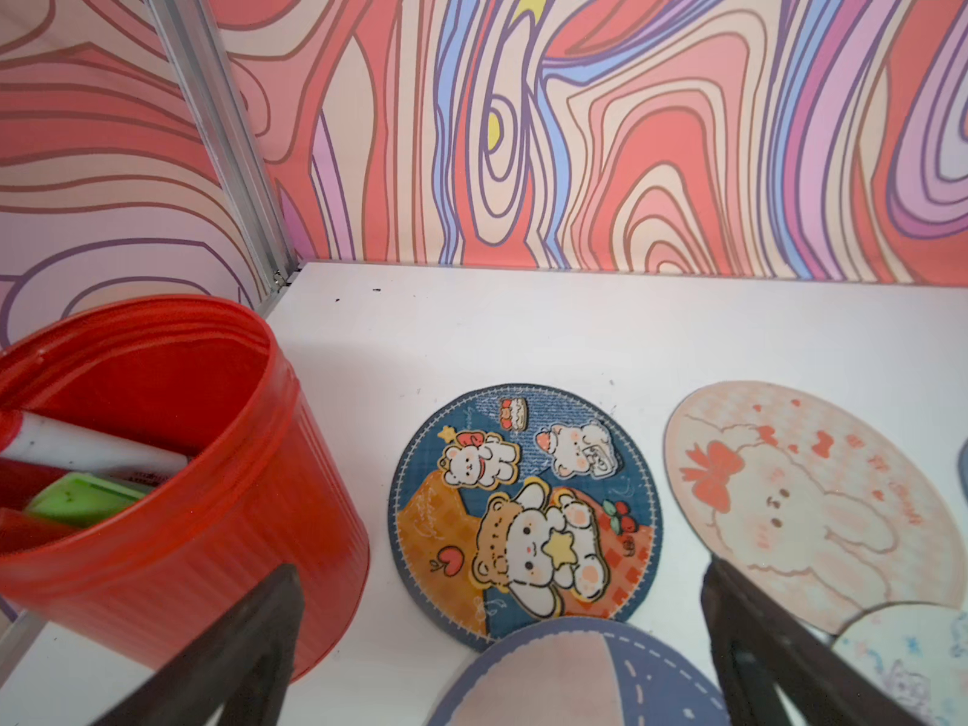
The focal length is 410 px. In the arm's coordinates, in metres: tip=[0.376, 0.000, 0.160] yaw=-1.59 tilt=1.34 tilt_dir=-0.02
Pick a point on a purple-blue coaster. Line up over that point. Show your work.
Purple-blue coaster: pixel (573, 678)
Going straight down, the gripper lands: below the image
Gap right in the image ≈ 0.044 m
Gap up in the image ≈ 0.019 m
Image right, in the arm's axes = (cos(yaw), sin(yaw)) = (cos(-1.59), sin(-1.59)) = (-0.019, -1.000)
Image up, in the arm's axes = (-sin(yaw), cos(yaw)) = (1.000, -0.019)
Move = gap right × image right + gap up × image up = 0.044 × (-0.019, -1.000) + 0.019 × (1.000, -0.019) = (0.018, -0.044) m
Target = tip + move = (0.376, 0.000) + (0.018, -0.044) = (0.394, -0.044) m
Distance to move = √(0.018² + (-0.044)²) = 0.048 m
Already lined up (within 0.02 m)? 0.048 ≥ 0.02, so no
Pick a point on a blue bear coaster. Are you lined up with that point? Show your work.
Blue bear coaster: pixel (526, 514)
Going straight down, the gripper lands: below the image
Gap right in the image ≈ 0.025 m
Gap up in the image ≈ 0.101 m
Image right, in the arm's axes = (cos(yaw), sin(yaw)) = (cos(-1.59), sin(-1.59)) = (-0.019, -1.000)
Image up, in the arm's axes = (-sin(yaw), cos(yaw)) = (1.000, -0.019)
Move = gap right × image right + gap up × image up = 0.025 × (-0.019, -1.000) + 0.101 × (1.000, -0.019) = (0.101, -0.027) m
Target = tip + move = (0.376, 0.000) + (0.101, -0.027) = (0.477, -0.027) m
Distance to move = √(0.101² + (-0.027)²) = 0.105 m
Lined up (within 0.02 m)? 0.105 ≥ 0.02, so no
